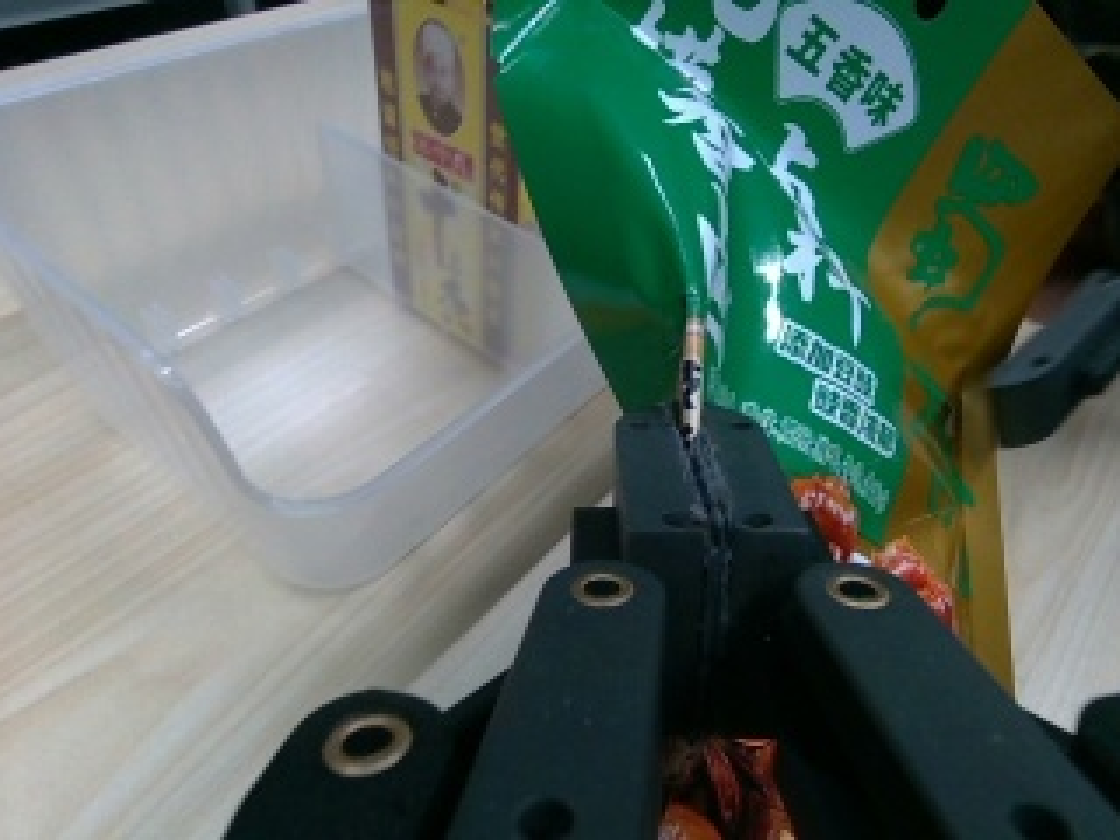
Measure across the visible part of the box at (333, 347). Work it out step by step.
True span: about 16.2 cm
Edge pixels: (124, 67), (455, 510)
Apparent span = sqrt((455 - 124)^2 + (510 - 67)^2) = 553 px
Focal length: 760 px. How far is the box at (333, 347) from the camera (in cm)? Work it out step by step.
Depth = focal length * true span / apparent span = 760 * 16.2 / 553 = 22.3 cm
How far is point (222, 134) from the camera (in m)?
0.251
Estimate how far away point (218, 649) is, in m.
0.199
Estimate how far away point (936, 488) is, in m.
0.160
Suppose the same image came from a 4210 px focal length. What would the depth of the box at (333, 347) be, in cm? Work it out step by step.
Depth = focal length * true span / apparent span = 4210 * 16.2 / 553 = 123.3 cm
